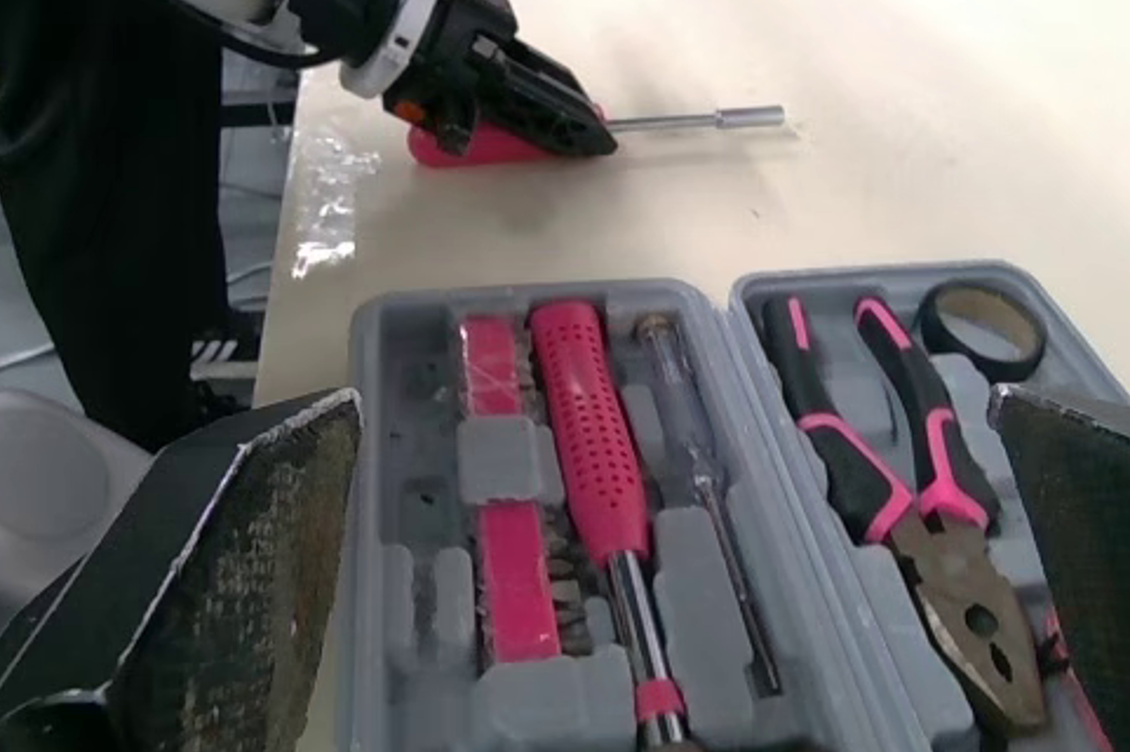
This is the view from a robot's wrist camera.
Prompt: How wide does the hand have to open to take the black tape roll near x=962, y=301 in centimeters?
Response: Approximately 4.4cm.

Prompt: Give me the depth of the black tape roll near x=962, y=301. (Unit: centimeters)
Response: Approximately 33.1cm.

